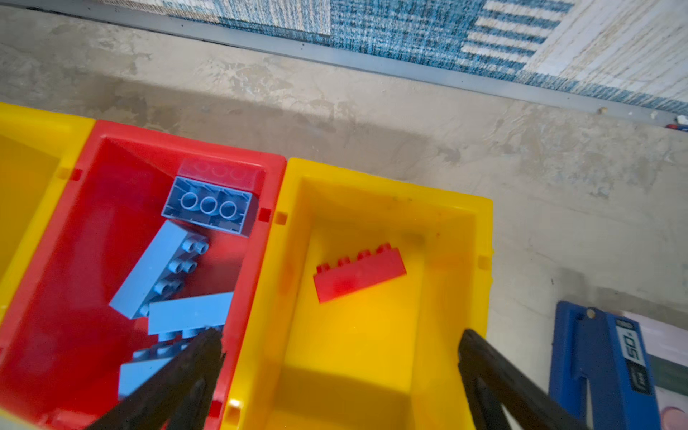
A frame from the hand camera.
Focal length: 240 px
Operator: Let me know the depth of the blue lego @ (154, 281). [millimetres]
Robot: 166
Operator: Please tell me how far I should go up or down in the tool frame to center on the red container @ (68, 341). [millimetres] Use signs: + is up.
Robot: -41
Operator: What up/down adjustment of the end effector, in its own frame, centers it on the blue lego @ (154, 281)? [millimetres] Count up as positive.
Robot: -27
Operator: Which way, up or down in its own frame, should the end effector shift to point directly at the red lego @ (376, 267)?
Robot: down
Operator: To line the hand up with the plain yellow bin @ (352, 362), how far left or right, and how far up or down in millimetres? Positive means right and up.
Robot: [11, -87]
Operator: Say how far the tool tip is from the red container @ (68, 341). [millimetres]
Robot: 169
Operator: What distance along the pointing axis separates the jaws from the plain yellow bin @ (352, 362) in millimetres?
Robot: 52
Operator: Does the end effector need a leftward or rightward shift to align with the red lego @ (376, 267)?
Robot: right
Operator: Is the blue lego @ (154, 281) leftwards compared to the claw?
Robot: yes
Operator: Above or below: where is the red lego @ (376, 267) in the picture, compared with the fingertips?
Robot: above
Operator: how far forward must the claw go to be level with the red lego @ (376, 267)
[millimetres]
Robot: 72
